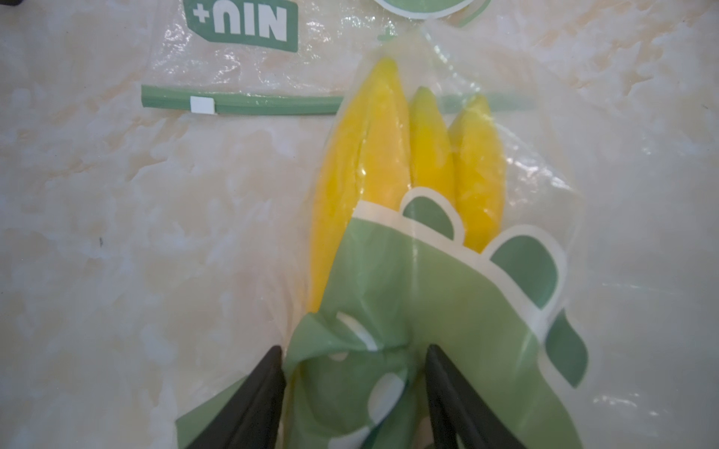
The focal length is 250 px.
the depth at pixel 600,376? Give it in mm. 146mm
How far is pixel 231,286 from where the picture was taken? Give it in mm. 155mm
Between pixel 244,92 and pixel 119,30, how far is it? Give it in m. 0.105m
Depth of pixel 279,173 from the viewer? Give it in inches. 6.6in
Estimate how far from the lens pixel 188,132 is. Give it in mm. 170mm
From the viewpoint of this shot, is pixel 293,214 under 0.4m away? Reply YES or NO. YES
